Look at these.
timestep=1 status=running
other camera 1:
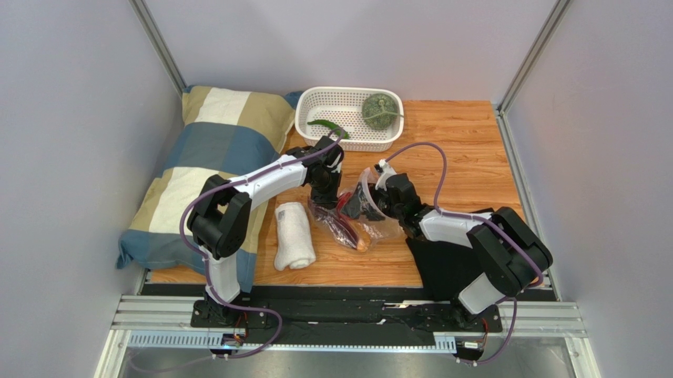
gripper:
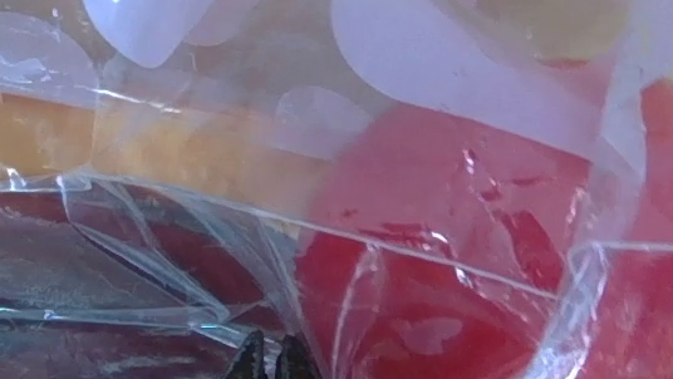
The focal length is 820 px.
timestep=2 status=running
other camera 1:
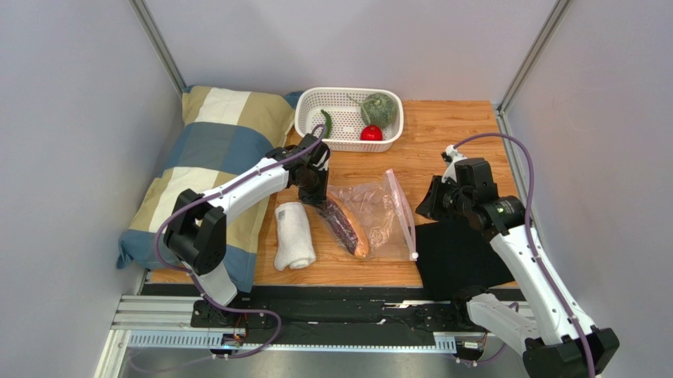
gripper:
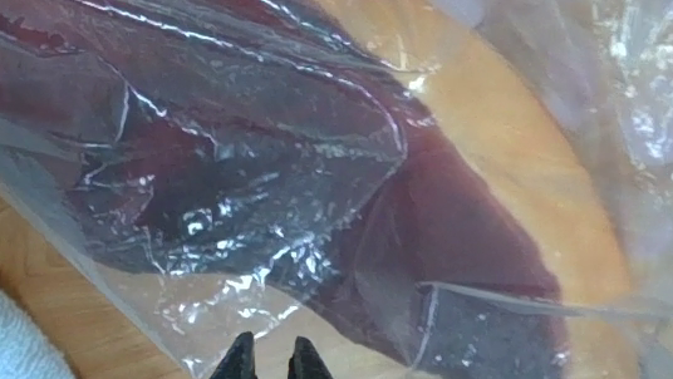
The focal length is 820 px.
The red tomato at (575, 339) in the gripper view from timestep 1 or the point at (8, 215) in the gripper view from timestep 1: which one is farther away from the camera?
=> the point at (8, 215) in the gripper view from timestep 1
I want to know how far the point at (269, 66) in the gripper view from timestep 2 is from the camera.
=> 156 mm
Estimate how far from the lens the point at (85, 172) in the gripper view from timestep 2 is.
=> 148 mm
